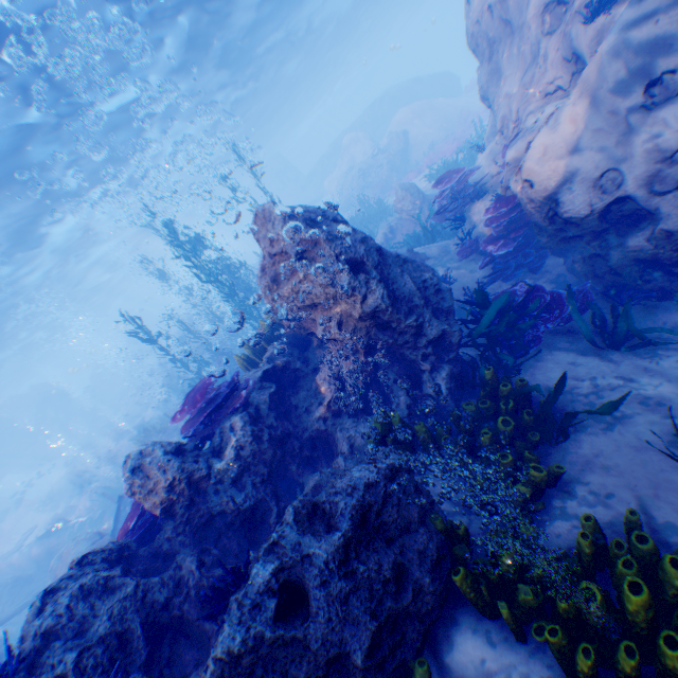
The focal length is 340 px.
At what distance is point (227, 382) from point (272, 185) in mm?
48122

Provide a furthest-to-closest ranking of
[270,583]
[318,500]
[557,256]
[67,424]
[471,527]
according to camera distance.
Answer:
1. [67,424]
2. [557,256]
3. [471,527]
4. [318,500]
5. [270,583]

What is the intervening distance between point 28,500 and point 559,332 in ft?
122

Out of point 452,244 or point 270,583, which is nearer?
point 270,583

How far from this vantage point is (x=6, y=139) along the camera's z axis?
39.6 ft

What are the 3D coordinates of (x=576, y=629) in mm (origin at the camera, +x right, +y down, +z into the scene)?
(1748, 2138, 2492)

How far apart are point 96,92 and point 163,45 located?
140 inches

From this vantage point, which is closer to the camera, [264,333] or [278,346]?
[278,346]

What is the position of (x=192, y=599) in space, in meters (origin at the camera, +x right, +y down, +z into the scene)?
(-1.69, 2.99, 3.90)

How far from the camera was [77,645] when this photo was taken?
314 cm

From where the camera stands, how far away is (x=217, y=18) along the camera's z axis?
15.9 metres

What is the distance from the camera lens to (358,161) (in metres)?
33.3

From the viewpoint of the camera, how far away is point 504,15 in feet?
28.3

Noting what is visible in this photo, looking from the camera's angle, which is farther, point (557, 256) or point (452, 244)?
point (452, 244)

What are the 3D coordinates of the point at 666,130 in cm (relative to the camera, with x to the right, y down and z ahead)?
(450, -285, 465)

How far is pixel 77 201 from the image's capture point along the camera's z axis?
19438 mm

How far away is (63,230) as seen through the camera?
2083 centimetres

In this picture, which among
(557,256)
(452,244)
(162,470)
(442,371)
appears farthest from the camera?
(452,244)

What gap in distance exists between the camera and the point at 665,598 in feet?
7.89

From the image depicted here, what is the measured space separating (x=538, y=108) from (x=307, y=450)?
9.29 m

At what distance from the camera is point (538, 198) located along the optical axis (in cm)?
595

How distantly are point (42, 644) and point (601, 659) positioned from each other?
4.84 metres

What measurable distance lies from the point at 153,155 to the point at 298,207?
72.2 ft
